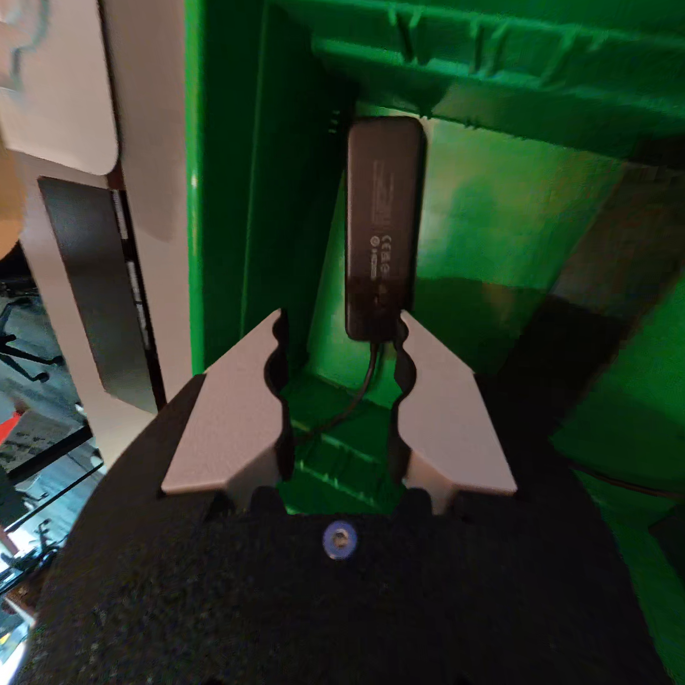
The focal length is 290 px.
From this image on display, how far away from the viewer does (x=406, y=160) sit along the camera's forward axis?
147 mm

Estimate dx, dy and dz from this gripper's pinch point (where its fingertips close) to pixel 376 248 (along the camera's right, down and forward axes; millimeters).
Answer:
(19, -40, 12)

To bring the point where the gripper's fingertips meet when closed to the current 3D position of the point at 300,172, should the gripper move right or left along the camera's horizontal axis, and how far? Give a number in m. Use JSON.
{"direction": "left", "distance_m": 0.021}

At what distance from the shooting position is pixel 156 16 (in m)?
0.176

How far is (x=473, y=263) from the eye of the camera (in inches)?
6.56

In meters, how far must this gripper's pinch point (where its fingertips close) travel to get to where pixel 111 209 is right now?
0.246

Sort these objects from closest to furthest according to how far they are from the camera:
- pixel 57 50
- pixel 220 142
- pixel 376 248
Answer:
pixel 220 142, pixel 376 248, pixel 57 50

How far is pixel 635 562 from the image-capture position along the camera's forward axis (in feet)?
0.561

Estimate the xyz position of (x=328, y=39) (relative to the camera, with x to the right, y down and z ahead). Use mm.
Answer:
(-5, -113, 107)

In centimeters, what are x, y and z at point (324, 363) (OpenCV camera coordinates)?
(-1.5, 1.7, 23.3)

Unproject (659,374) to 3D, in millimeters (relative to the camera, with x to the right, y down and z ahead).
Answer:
(170, 17, 155)

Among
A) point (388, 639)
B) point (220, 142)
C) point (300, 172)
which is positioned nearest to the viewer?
point (388, 639)

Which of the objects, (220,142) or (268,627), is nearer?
(268,627)

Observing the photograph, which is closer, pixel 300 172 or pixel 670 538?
pixel 300 172

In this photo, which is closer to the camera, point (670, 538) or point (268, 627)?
point (268, 627)

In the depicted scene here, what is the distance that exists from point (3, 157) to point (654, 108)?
0.270 meters

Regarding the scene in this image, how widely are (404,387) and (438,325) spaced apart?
0.094 m

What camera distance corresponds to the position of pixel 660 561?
0.570 ft

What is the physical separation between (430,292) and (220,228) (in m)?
0.125

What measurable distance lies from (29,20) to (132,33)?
0.270 feet

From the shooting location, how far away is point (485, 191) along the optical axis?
0.498ft

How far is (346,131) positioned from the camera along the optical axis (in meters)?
0.158

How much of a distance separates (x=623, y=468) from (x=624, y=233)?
15.8 cm

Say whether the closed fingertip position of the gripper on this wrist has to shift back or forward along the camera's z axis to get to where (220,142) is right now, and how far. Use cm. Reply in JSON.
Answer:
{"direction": "back", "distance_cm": 5.5}

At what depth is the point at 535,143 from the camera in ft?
0.448

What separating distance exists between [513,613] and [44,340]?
2698mm

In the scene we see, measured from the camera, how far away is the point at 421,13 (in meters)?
0.078
